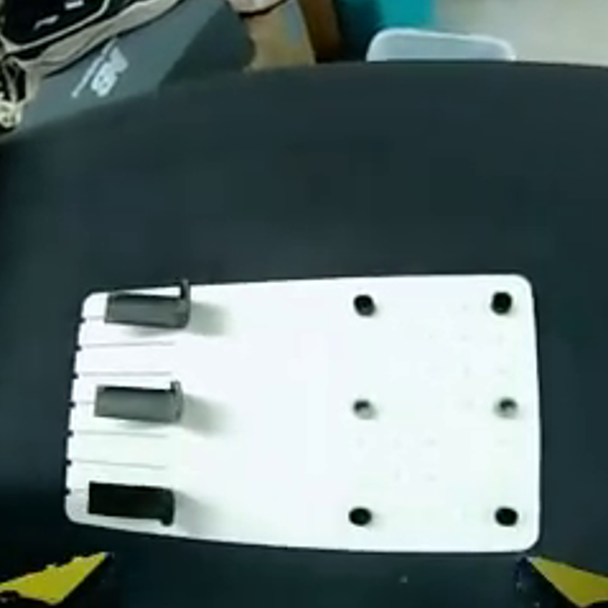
(1) Determine the physical width of the white board at column 270, row 459. Report lengths in mm. Leave out the unit.
Solution: 157
